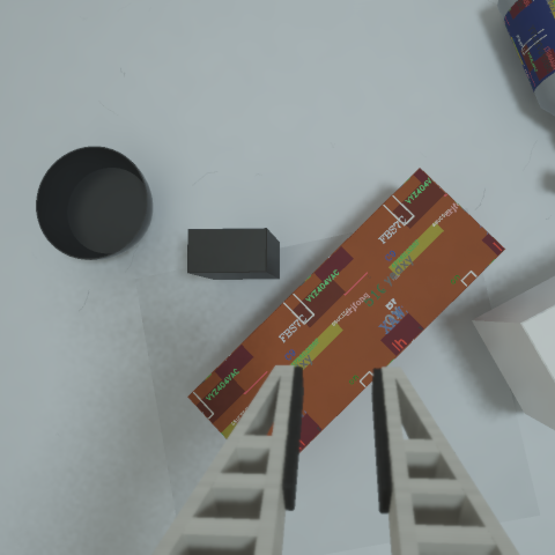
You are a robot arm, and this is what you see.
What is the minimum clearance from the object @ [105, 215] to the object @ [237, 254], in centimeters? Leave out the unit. 5.2
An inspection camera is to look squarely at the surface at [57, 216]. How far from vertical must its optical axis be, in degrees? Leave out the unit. 71
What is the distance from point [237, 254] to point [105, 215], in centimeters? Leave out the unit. 16.0
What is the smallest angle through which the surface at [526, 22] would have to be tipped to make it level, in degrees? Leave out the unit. 60
